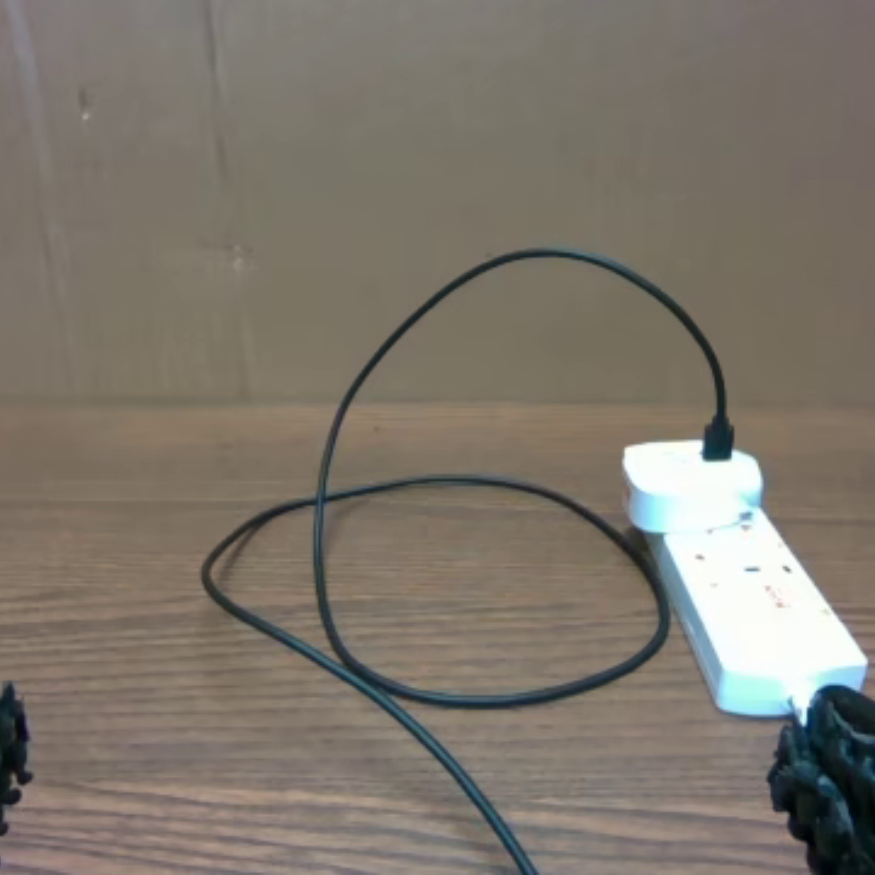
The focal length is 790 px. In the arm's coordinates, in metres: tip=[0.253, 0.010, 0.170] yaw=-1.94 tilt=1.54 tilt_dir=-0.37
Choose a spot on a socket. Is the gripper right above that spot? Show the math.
Socket: pixel (744, 574)
Going straight down, the gripper lands: below the picture
Offset right in the picture: about 0.154 m
Offset up in the picture: about 0.242 m
Picture right, in the arm's axes = (cos(yaw), sin(yaw)) = (cos(-1.94), sin(-1.94)) = (-0.361, -0.933)
Picture up, in the arm's axes = (-sin(yaw), cos(yaw)) = (0.933, -0.361)
Move = offset right * picture right + offset up * picture up = 0.154 * (-0.361, -0.933) + 0.242 * (0.933, -0.361) = (0.170, -0.231) m
Target = tip + move = (0.253, 0.010) + (0.170, -0.231) = (0.423, -0.221) m
Length of the move = sqrt(0.170^2 + (-0.231)^2) = 0.287 m
Lined up (within 0.02 m)? 0.287 >= 0.02, so no
